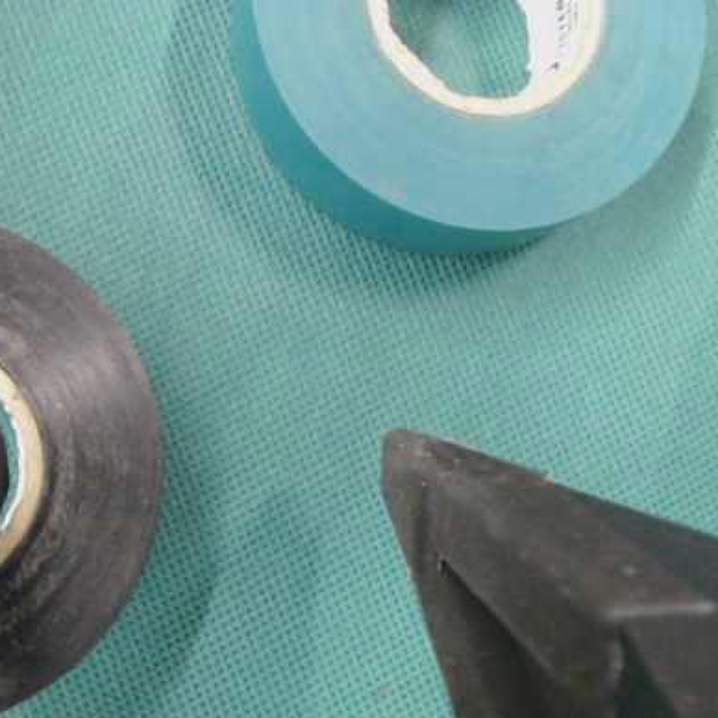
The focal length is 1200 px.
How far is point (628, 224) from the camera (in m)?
0.196
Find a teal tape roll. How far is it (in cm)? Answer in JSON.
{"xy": [441, 187], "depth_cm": 17.1}
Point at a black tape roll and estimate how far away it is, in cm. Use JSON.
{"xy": [80, 419], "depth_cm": 16.3}
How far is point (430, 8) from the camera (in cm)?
19.1
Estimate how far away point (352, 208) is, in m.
0.178
